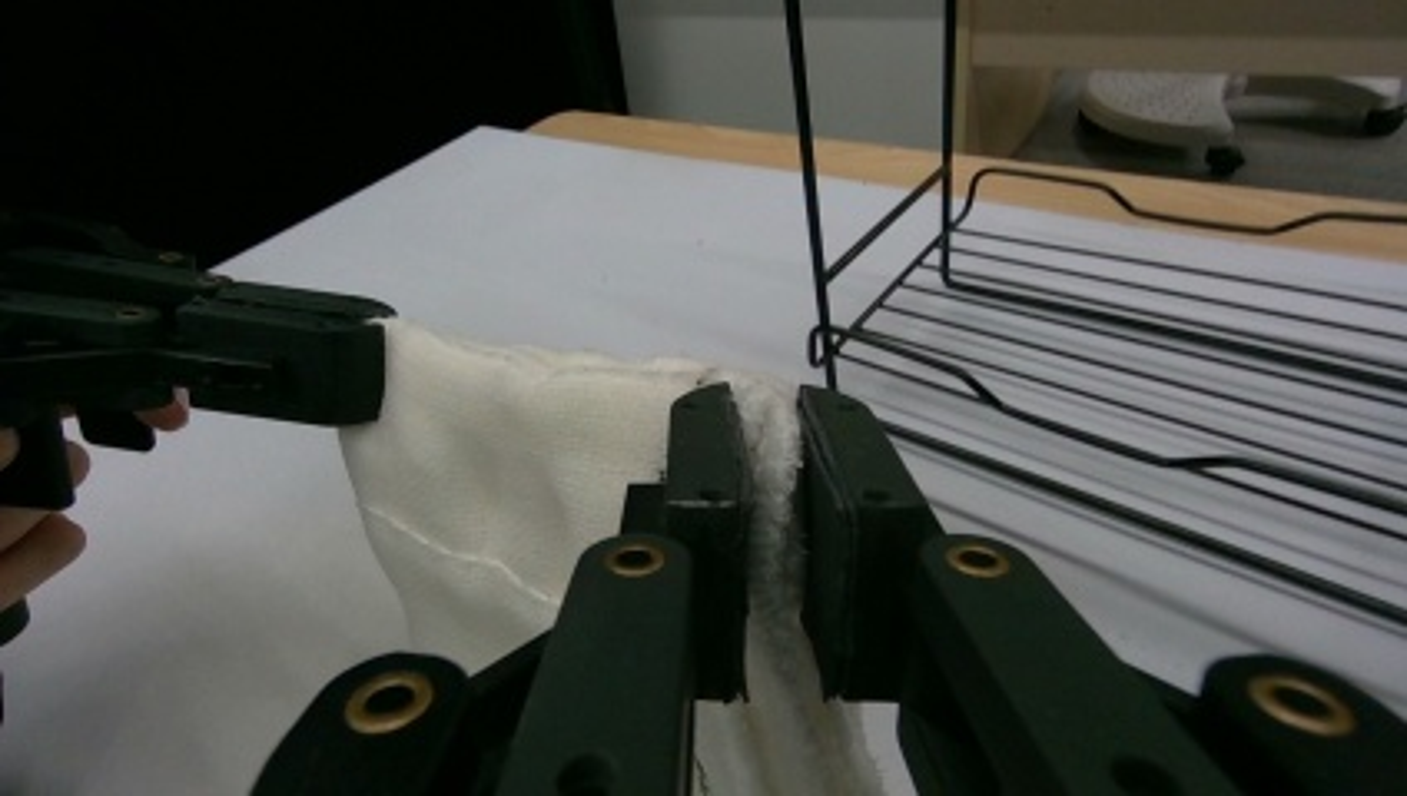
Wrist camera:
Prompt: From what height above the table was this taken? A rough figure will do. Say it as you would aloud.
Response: Twenty-one centimetres

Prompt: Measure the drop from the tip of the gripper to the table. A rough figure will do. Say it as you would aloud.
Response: Thirteen centimetres

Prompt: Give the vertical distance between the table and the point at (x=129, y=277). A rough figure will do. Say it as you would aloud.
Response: Fifteen centimetres

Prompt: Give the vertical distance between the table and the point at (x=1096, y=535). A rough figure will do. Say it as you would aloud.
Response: Zero centimetres

